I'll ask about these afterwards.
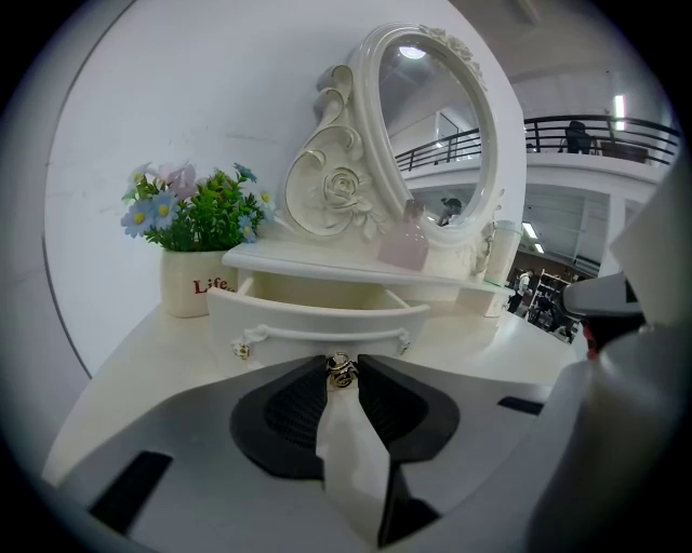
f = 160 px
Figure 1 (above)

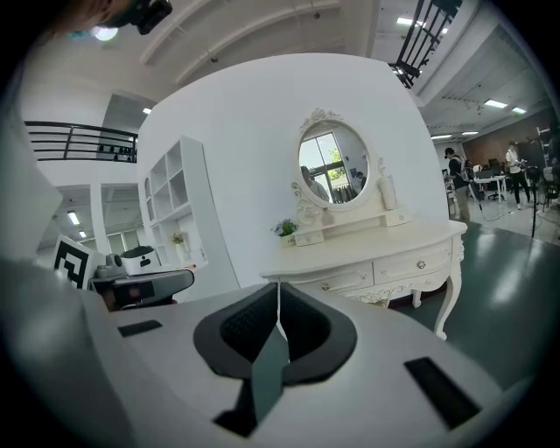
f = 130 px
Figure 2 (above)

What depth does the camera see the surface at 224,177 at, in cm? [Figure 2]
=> about 107.1 cm
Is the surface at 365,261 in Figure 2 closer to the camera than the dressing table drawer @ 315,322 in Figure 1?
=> nope
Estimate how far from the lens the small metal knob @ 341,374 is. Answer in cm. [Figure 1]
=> about 9.8 cm
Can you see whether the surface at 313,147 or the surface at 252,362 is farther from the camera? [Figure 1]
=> the surface at 313,147
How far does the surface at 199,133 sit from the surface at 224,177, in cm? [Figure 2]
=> about 63.8 cm
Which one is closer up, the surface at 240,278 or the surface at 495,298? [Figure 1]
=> the surface at 240,278
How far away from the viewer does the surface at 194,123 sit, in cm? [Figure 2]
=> about 110.1 cm
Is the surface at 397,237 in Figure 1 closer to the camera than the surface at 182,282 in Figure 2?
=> nope
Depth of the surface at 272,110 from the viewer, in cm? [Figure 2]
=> about 84.7 cm
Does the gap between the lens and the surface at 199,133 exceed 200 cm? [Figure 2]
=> nope
